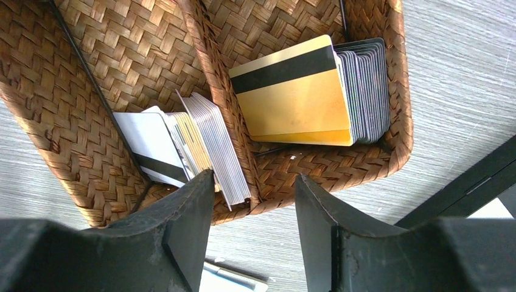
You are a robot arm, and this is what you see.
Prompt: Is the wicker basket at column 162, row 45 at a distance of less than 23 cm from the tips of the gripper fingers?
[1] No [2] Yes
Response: [2]

